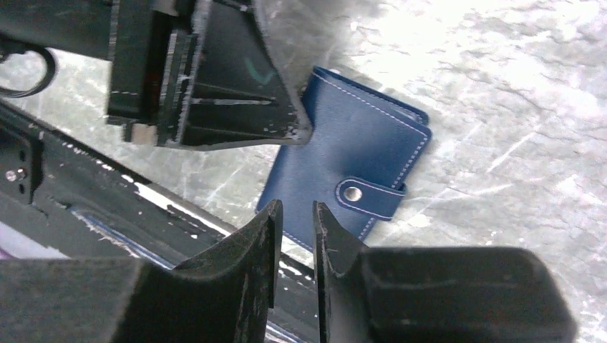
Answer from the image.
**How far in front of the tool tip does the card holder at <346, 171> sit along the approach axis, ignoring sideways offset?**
3.6cm

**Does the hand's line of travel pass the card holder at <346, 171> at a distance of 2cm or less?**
no

